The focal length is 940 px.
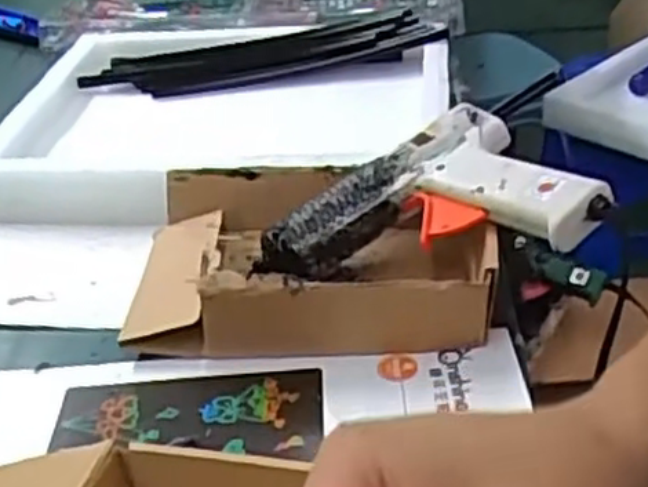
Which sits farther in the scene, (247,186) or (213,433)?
(247,186)

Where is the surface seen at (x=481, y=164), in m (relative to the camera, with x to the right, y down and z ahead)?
(0.093, -0.046, 0.553)

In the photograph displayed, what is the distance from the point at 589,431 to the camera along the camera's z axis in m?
0.255

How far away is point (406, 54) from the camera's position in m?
0.798

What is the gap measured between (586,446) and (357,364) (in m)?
0.291

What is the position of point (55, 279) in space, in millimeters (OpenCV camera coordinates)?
(-176, 23, 621)

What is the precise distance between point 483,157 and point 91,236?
0.283 metres

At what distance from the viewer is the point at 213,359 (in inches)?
21.35

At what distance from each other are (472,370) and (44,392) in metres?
0.240

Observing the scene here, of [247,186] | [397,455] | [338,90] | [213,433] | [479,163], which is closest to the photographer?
[397,455]

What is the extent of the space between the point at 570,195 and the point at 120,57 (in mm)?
482

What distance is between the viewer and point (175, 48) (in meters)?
0.836

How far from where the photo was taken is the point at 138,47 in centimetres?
84.4

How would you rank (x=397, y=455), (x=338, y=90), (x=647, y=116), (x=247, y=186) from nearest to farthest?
(x=397, y=455)
(x=247, y=186)
(x=338, y=90)
(x=647, y=116)

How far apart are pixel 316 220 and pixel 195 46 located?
0.318 meters

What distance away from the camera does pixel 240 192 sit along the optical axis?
2.087ft

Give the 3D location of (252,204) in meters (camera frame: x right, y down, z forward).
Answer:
(-0.048, -0.026, 0.638)

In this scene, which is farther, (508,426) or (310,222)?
(310,222)

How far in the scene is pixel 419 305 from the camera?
20.11 inches

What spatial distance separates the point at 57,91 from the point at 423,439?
644 mm

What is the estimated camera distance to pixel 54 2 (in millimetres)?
1304

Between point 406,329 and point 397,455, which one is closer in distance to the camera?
point 397,455

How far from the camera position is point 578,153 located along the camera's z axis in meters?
1.154
